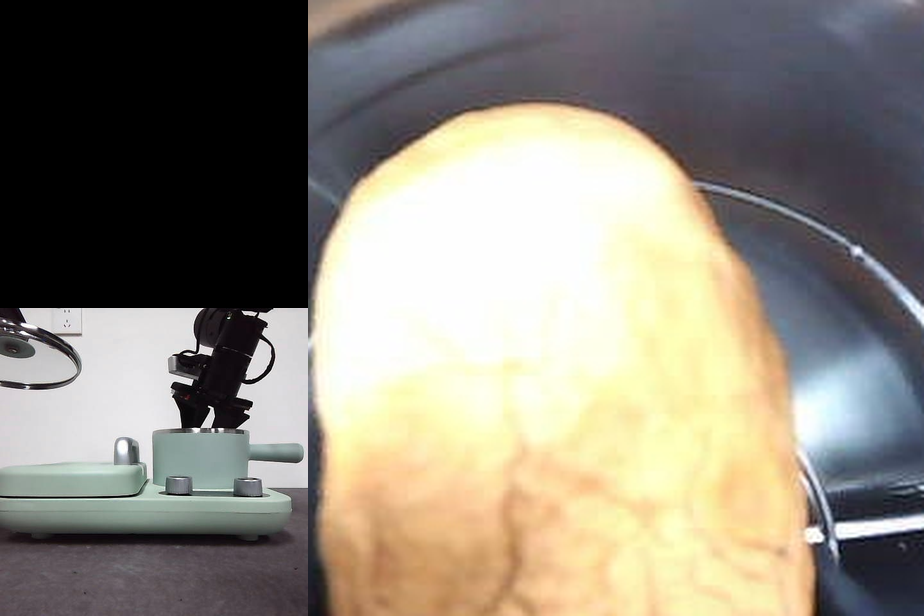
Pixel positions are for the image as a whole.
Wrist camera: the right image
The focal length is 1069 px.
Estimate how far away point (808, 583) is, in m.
0.098
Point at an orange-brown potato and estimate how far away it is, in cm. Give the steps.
Pixel: (553, 529)
Edge pixels: (318, 518), (805, 500)
Span in pixels = √((805 − 318)² + (518 − 500)²) = 487 px
Actual span ≈ 4.6 cm
Distance from the camera = focal length × actual span ÷ span in pixels = 1069 × 4.6 ÷ 487 = 10.1 cm
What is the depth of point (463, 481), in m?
0.095
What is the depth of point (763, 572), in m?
0.097
